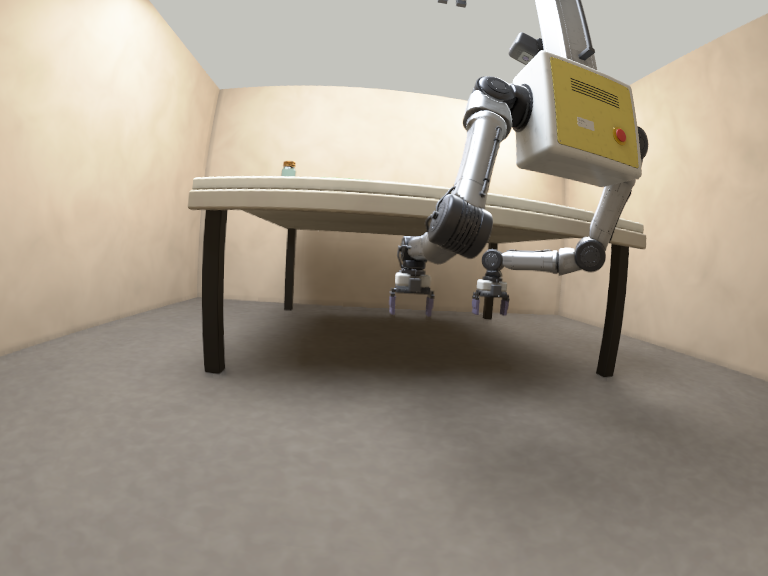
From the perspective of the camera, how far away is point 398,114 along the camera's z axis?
3097 millimetres

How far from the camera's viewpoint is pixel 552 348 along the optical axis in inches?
75.05

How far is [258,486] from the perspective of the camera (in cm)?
57.9

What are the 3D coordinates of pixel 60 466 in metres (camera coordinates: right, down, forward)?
(-0.718, 0.396, 0.419)

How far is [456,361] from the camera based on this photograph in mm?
1603

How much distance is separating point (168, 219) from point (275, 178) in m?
1.971

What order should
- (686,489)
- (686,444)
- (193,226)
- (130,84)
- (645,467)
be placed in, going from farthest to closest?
(193,226), (130,84), (686,444), (645,467), (686,489)

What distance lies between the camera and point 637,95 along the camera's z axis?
1998mm

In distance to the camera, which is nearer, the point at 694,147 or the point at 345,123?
the point at 694,147

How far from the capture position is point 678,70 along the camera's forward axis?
146.9cm

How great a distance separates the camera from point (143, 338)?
1.469 meters

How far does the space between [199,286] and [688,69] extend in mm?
4762

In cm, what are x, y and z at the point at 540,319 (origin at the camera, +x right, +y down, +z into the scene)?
(154.3, 31.1, 306.3)

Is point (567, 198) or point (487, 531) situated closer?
point (487, 531)

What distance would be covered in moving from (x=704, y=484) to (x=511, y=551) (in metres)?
0.577

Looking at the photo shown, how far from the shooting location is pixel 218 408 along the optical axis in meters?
0.898

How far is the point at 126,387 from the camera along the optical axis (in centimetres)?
89.1

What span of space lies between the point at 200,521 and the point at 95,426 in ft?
1.604

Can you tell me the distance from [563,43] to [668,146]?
213.1 centimetres

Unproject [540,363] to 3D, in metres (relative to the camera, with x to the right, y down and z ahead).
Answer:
(0.811, 0.391, 1.586)

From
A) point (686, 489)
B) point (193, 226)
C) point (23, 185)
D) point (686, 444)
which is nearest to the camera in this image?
point (686, 489)

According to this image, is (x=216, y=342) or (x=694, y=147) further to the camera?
(x=694, y=147)

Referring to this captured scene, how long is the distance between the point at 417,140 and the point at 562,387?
2719 millimetres
